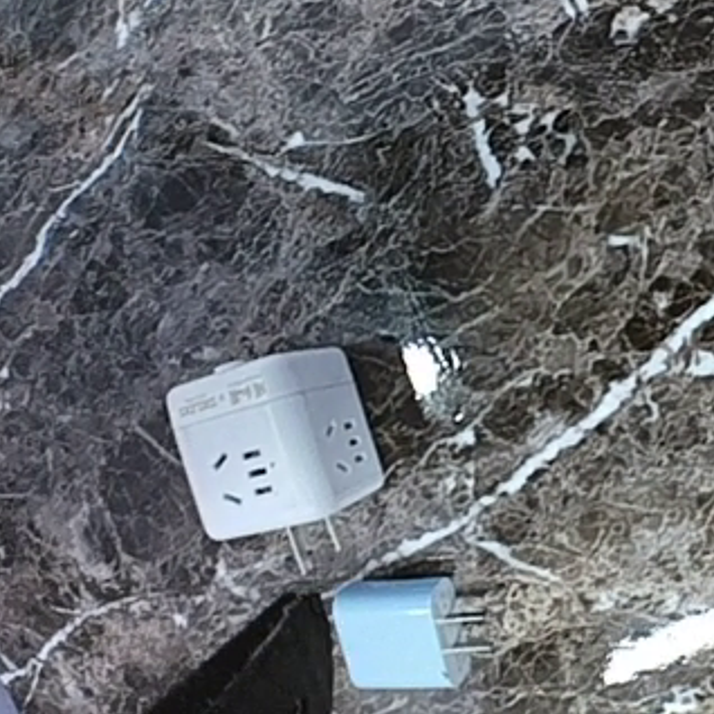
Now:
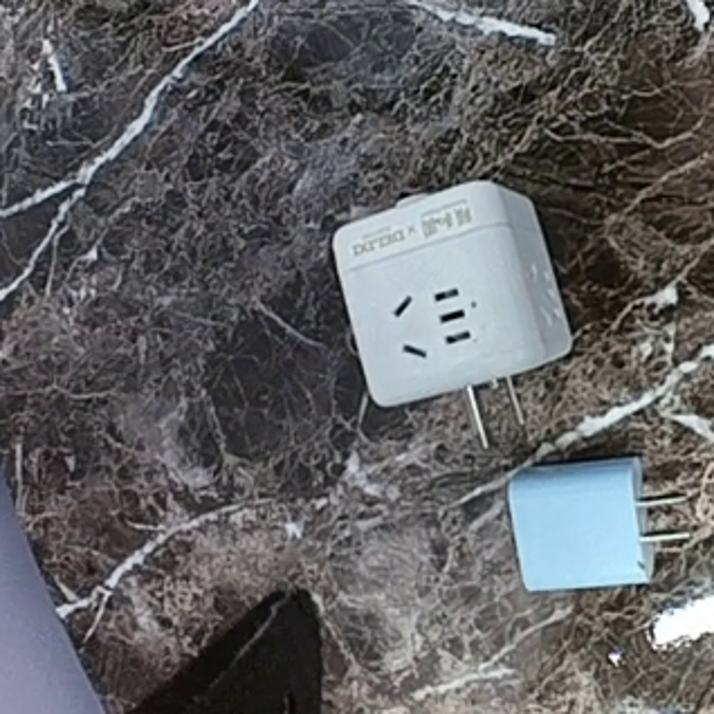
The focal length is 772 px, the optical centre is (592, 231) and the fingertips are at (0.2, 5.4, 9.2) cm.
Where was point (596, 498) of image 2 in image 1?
[402, 617]
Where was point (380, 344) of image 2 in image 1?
[206, 491]
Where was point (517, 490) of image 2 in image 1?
[340, 606]
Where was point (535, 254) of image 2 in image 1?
[337, 408]
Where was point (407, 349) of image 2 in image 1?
[227, 496]
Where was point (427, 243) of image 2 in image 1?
[234, 410]
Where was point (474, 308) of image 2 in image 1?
[273, 467]
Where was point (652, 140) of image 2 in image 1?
[448, 294]
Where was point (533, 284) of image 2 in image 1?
[329, 440]
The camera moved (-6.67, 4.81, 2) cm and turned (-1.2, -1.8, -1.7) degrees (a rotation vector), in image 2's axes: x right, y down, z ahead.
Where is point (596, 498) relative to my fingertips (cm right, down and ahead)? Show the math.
Same point in image 1: (402, 617)
Lens distortion: too large to triangulate
Depth ≈ 23.7 cm
Right of the camera ≈ 0.1 cm
Down from the camera ≈ 8.5 cm
Offset = (right, down, depth) - fingertips = (0.1, 8.5, 23.7) - (0.2, 5.4, 9.2) = (-0.1, 3.1, 14.5) cm
Between the fingers? no
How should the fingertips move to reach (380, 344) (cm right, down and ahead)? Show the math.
Same point in image 1: (206, 491)
Lens distortion: too large to triangulate
Depth ≈ 22.2 cm
Right of the camera ≈ -6.3 cm
Down from the camera ≈ 3.4 cm
Offset = (right, down, depth) - fingertips = (-6.3, 3.4, 22.2) - (0.2, 5.4, 9.2) = (-6.5, -2.0, 13.0) cm
Between the fingers? no
